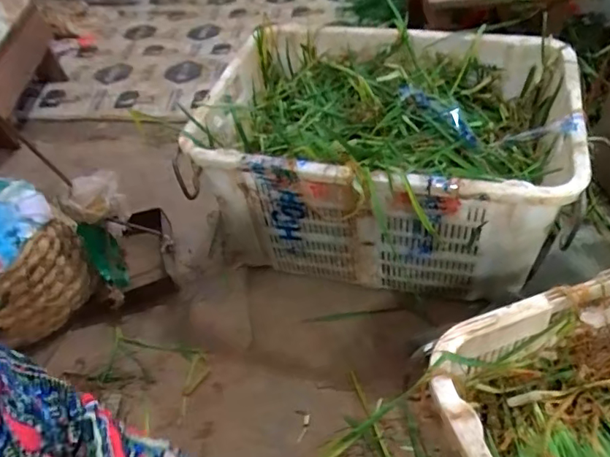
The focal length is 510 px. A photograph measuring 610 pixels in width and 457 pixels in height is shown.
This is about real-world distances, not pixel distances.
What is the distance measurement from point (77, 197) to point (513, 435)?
3.021 feet

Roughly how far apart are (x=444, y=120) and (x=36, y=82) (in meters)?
1.530

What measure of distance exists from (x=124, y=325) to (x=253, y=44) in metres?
0.720

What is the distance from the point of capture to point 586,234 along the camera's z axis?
39.61 inches

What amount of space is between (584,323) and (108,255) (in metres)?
0.956

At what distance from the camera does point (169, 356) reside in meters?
1.076

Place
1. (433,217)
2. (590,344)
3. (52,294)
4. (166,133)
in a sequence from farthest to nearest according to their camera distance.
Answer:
(166,133) → (52,294) → (433,217) → (590,344)

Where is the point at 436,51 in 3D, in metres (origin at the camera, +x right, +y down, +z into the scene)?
(0.304, -0.409, 1.171)

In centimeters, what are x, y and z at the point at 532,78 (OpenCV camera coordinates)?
(50.2, -33.1, 110.4)

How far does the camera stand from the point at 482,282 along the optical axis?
985mm

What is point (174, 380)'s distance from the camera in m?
1.039

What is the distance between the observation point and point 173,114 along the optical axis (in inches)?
69.02

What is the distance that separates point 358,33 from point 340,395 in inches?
32.05

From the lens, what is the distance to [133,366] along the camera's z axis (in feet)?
3.500

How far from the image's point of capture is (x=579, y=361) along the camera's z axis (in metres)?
0.684

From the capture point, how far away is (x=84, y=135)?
1.766 metres

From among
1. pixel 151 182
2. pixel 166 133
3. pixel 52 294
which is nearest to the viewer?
pixel 52 294

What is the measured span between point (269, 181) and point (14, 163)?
107.4cm

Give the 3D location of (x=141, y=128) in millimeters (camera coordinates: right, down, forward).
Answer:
(-547, -335, 1756)

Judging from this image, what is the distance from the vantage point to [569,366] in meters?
0.685

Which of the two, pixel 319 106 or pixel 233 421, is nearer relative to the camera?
pixel 233 421

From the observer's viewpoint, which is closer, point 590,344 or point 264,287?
point 590,344

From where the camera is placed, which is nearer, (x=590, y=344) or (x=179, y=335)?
(x=590, y=344)
